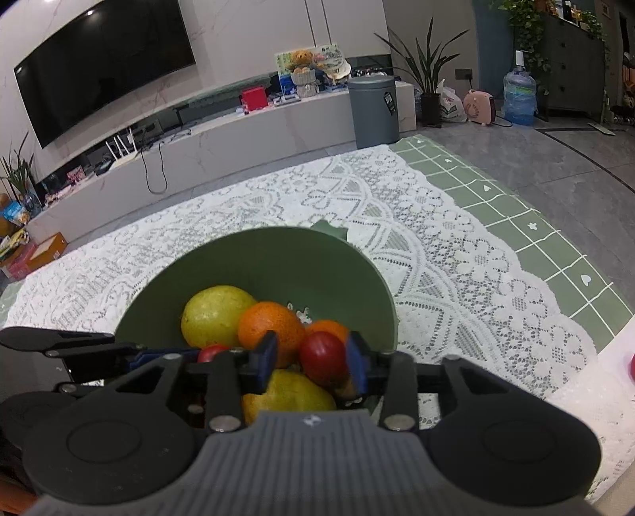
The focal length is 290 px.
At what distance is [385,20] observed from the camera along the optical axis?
1.386 meters

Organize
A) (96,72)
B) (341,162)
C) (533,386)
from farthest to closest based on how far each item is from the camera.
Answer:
(96,72), (341,162), (533,386)

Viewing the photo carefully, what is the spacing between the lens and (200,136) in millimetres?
1452

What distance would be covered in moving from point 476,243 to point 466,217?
0.051 meters

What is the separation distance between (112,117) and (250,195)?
5.623ft

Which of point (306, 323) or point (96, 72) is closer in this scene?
point (306, 323)

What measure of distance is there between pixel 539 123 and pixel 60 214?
3.613 m

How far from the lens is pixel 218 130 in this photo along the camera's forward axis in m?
1.459

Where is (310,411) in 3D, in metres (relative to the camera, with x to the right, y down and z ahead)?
(-0.002, 0.081, 0.153)

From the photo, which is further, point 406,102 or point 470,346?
point 406,102

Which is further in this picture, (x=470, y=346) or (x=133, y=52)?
(x=133, y=52)

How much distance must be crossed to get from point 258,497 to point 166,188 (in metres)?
1.838

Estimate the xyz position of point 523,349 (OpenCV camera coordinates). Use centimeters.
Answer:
(17.7, 6.9, 19.7)

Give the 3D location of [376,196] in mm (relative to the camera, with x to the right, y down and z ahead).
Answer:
(87, -97, 399)

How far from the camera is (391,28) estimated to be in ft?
4.645

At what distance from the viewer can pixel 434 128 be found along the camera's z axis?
5.528 feet

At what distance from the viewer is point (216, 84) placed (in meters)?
1.489

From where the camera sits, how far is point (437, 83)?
5.119 feet

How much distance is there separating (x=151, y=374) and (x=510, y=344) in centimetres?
25.2

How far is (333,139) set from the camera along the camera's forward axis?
1.637m

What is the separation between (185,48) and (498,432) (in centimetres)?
188.9

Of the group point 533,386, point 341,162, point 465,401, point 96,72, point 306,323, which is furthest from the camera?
point 96,72

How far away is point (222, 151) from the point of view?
60.46 inches
